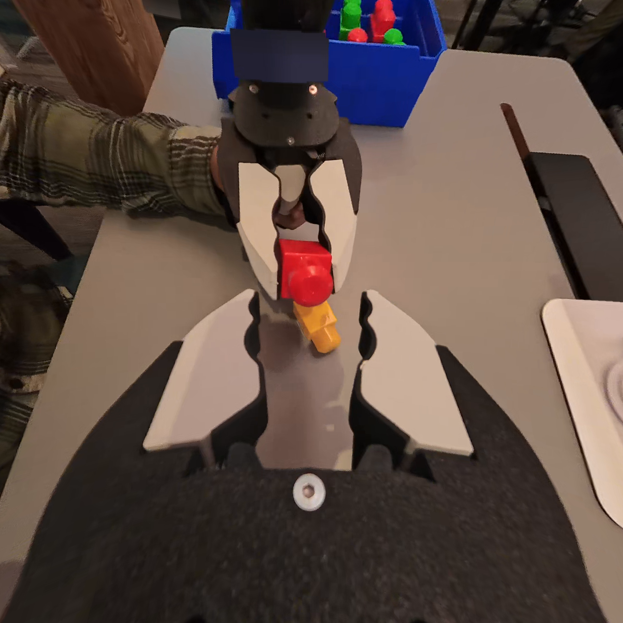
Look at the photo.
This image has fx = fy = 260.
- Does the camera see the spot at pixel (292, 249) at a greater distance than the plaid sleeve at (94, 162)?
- No.
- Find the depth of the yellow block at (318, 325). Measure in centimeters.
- I'd say 26 centimeters.
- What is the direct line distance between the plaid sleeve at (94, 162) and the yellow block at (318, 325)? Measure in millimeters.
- approx 285 millimeters
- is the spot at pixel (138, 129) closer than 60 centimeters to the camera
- Yes.
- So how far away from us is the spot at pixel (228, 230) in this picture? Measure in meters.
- I'd say 0.33 meters.
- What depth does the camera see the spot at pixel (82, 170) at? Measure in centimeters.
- It's 27 centimeters away.
